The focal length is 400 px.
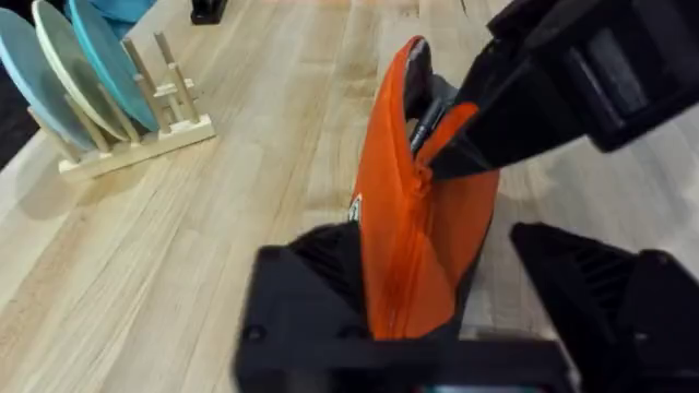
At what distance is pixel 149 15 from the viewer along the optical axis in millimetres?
524

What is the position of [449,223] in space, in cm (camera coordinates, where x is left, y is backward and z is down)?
(-5.3, -20.3, 1.2)

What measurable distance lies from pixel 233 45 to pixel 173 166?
0.663ft

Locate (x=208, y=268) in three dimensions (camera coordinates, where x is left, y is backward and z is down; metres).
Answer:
(0.097, -0.280, 0.048)

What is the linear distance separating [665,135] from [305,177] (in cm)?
32.6

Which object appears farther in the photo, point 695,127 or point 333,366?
point 695,127

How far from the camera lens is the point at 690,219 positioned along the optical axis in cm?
29.9

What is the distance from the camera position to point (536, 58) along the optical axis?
4.12 inches

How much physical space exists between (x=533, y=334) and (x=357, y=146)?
20.0cm

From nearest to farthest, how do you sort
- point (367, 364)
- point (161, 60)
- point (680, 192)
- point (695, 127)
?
point (367, 364), point (680, 192), point (695, 127), point (161, 60)

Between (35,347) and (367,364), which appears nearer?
(367,364)

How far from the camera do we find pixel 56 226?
1.002 feet

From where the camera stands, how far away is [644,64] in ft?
0.317

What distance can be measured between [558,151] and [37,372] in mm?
413

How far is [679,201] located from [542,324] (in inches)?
6.67

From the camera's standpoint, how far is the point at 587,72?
0.330ft

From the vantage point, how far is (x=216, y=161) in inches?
13.69

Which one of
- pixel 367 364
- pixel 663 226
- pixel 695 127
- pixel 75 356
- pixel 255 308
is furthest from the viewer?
pixel 695 127

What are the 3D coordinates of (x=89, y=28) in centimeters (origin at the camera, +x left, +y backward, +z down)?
(18.6, -28.7, -12.4)

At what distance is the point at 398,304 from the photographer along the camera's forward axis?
19.2cm

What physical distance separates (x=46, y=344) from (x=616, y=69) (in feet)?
1.044

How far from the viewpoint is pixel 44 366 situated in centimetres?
23.9

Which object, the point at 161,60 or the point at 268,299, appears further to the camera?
the point at 161,60
